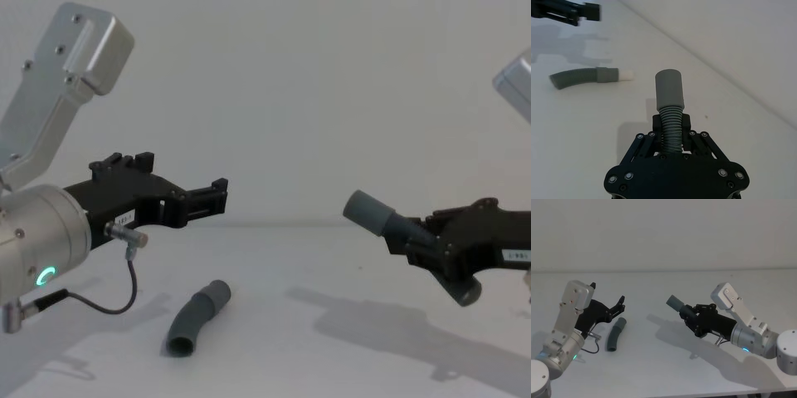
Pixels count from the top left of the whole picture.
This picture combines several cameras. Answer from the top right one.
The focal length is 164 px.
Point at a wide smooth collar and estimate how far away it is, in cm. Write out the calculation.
Location: (669, 89)
Endpoints: (655, 90), (682, 88)
Size in the image = sqrt((682 - 655)**2 + (90 - 88)**2) = 27 px
Physical size ~ 2.8 cm
Depth = focal length * physical size / size in the image = 164 * 2.8 / 27 = 17.0 cm
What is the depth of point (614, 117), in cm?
26.0
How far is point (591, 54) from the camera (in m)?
0.349
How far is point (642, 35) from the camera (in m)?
0.451
